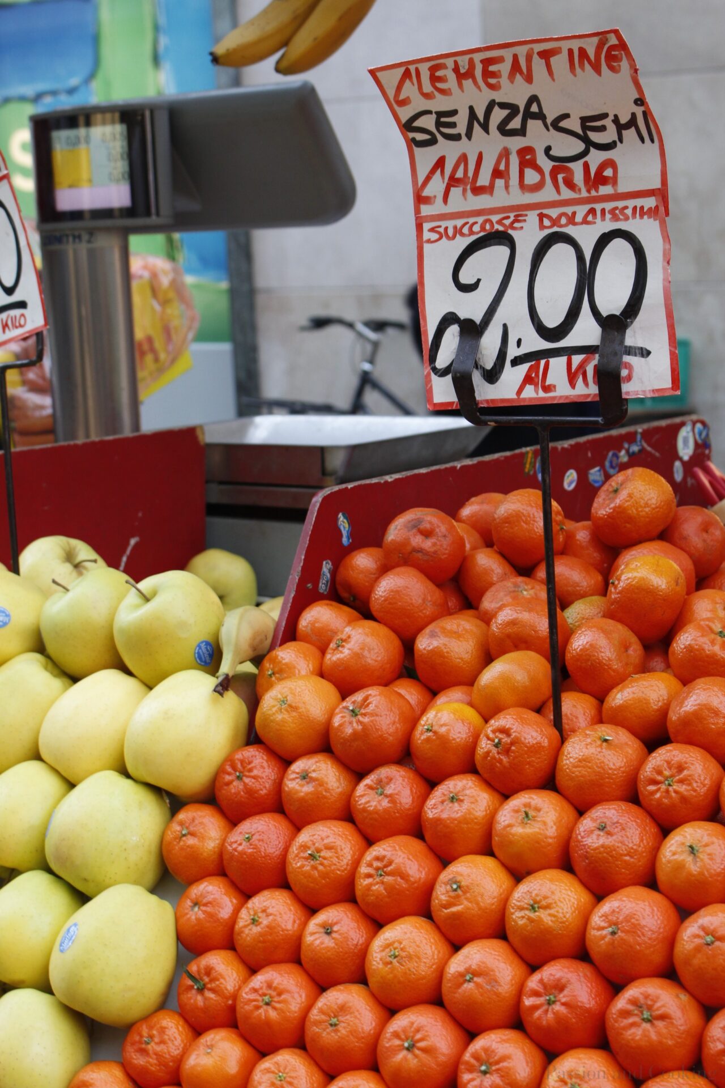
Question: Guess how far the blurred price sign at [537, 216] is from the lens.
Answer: 114.6 centimetres

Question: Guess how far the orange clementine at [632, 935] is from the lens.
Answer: 102.2 centimetres

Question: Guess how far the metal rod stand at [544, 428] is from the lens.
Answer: 116.0 centimetres

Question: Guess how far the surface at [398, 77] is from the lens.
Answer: 115.1 centimetres

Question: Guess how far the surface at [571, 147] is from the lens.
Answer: 112.6 centimetres

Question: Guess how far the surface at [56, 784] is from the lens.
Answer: 131.3 centimetres

